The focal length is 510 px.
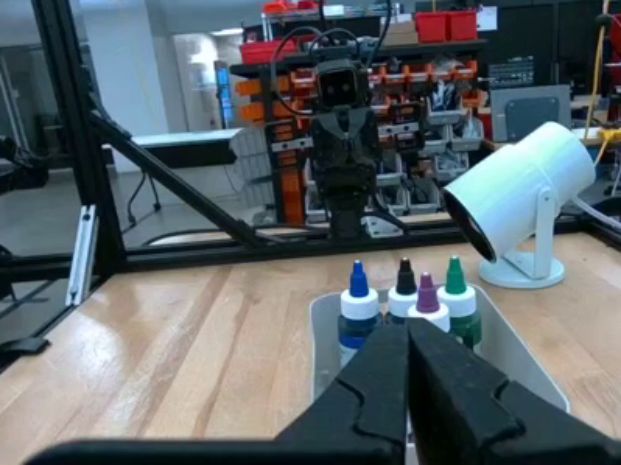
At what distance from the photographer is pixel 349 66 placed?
582mm

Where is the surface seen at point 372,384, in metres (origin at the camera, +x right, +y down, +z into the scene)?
(0.009, 0.022, 0.072)

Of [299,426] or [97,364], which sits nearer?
[299,426]

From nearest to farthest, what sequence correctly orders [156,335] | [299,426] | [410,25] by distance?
1. [299,426]
2. [156,335]
3. [410,25]

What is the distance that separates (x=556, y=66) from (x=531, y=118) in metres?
2.183

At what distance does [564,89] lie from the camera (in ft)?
7.050

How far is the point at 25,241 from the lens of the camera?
126.86 inches

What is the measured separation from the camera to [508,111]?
219.6 centimetres

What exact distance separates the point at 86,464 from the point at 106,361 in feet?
1.753

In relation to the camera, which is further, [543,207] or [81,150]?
[81,150]

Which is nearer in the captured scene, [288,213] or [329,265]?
[329,265]

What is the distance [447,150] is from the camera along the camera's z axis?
7.226 ft

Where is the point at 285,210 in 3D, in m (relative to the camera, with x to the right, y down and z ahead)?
(-0.126, -0.114, 2.729)

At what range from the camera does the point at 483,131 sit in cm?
229.6

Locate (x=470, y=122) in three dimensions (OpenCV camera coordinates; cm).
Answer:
(72.8, -50.0, 224.7)

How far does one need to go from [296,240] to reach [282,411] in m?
0.402

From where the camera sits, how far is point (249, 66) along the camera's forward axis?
260.7 cm

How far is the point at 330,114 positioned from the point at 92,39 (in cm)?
477.2

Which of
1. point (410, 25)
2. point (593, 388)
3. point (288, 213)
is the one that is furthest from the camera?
point (288, 213)

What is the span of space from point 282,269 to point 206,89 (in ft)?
14.254

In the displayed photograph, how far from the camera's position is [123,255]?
2.583ft

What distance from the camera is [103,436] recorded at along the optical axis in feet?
1.325

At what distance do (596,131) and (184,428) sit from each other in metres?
2.298
